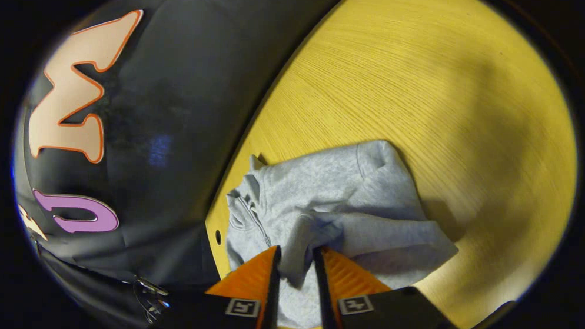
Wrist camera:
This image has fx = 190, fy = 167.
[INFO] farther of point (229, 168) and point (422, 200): Point (229, 168)
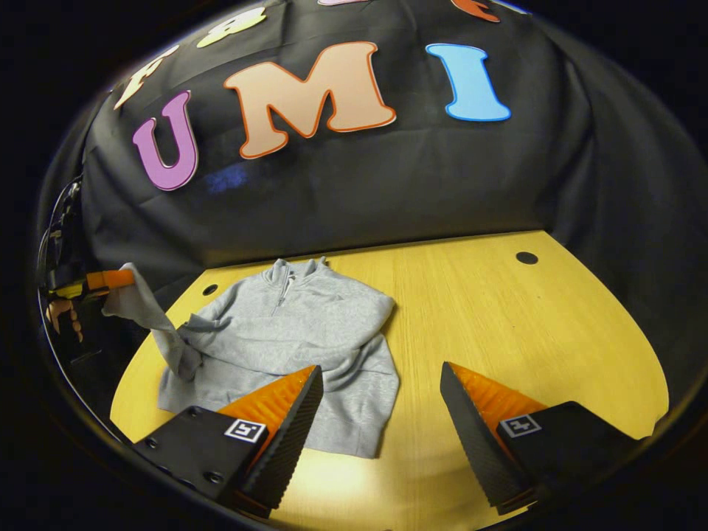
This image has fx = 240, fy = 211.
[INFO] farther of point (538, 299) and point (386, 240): Point (386, 240)
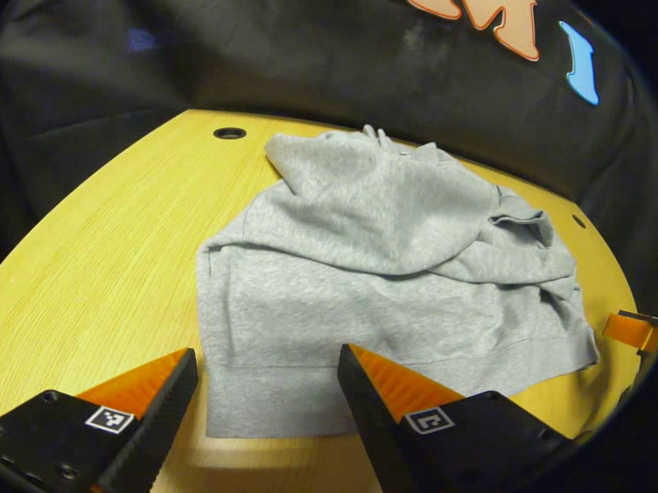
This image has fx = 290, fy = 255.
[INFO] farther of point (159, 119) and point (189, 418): Point (159, 119)
